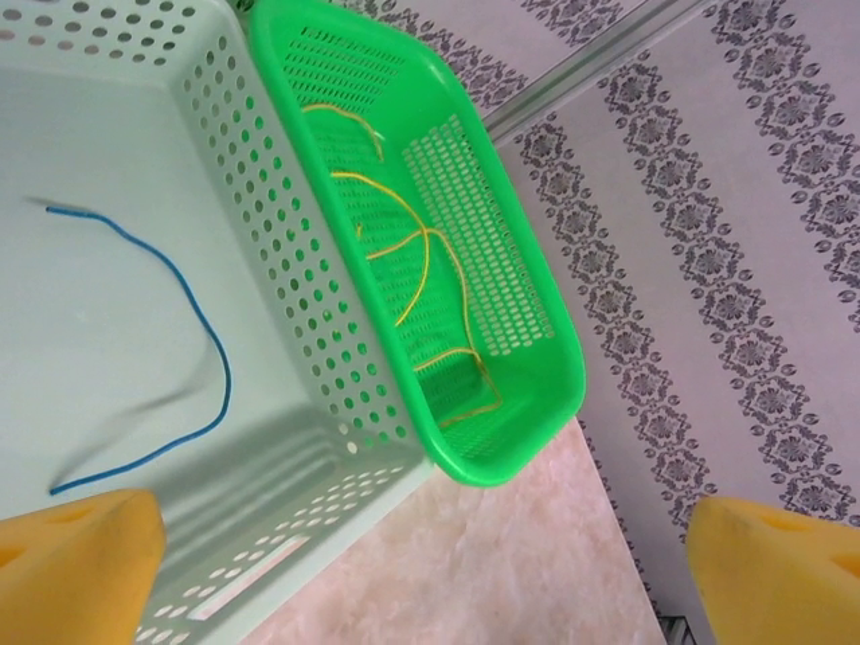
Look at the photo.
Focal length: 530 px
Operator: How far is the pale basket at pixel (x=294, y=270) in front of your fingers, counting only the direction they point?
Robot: 263 millimeters
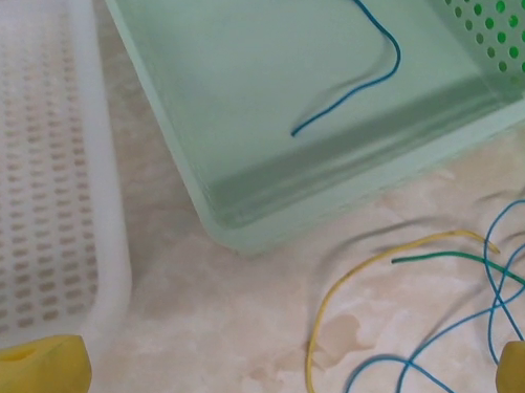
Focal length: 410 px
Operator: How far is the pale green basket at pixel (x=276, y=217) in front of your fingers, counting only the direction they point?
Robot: 110 millimeters
